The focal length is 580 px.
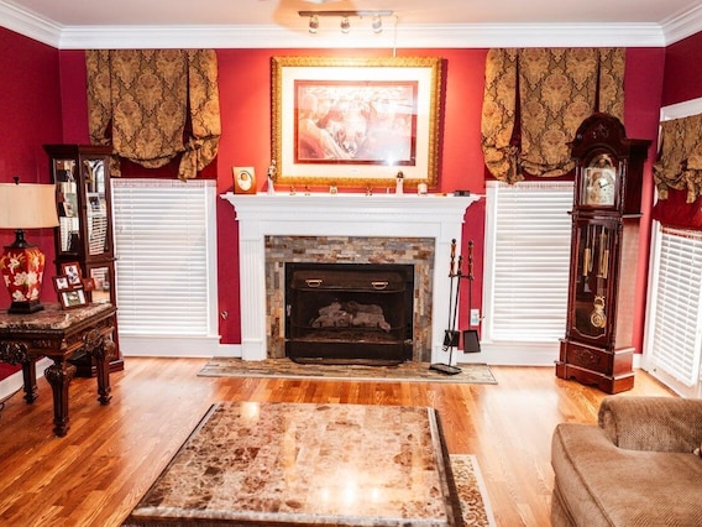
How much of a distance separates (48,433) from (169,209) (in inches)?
83.9

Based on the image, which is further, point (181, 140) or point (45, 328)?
point (181, 140)

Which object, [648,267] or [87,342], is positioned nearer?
[87,342]

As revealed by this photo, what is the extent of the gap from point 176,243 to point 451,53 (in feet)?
9.34

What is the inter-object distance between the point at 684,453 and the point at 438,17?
3.43m

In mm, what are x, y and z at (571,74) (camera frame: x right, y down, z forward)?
(1769, -1512, 4680)

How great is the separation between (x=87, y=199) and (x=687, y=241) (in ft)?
14.9

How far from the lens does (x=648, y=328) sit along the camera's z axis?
16.2 ft

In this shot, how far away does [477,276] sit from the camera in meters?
5.02

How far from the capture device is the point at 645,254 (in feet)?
16.1

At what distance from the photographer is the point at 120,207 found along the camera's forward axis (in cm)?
510

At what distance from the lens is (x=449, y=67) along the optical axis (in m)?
4.81

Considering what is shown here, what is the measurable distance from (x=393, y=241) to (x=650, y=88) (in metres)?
2.42

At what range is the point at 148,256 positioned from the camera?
5.15m

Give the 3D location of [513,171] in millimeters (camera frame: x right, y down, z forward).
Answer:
(1330, -754, 4775)

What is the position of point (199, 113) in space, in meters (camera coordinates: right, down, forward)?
(-1.26, -1.25, 4.85)

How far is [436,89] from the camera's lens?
4784 mm

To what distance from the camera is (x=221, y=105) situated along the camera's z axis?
4933 mm

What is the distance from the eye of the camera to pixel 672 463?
226 centimetres

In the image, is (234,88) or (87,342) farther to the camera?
(234,88)

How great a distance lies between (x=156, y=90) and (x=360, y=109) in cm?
171
